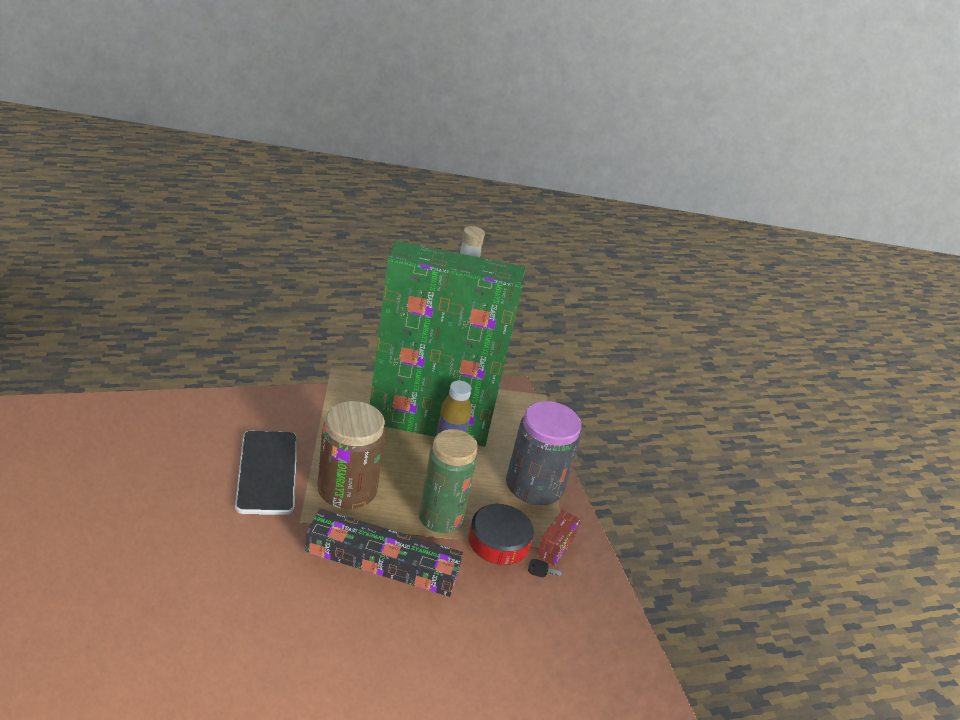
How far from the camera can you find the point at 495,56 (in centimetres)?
330.6

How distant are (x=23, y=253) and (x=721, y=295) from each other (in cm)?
226.4

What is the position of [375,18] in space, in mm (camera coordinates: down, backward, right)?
(-1236, -3229, -378)

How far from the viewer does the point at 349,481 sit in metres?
1.181

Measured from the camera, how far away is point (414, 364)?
129.1 centimetres

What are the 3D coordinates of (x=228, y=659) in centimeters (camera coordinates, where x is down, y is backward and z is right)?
(33.8, -100.8, -28.4)

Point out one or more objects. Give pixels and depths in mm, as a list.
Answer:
- jar (351, 454): 1152 mm
- phone (267, 473): 1237 mm

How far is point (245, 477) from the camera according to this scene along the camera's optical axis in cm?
122.4

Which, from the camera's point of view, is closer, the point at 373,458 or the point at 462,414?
the point at 373,458

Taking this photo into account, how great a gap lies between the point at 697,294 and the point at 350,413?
2.185 metres

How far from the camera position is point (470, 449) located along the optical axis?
114.6 centimetres

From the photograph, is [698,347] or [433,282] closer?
[433,282]

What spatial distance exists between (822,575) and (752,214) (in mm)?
1930

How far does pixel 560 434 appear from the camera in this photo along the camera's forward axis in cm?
121.6

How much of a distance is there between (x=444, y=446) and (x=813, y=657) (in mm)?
1224

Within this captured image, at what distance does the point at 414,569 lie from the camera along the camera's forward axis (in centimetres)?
111.7

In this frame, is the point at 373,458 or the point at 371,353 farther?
the point at 371,353

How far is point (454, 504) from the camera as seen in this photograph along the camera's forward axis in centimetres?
117.6
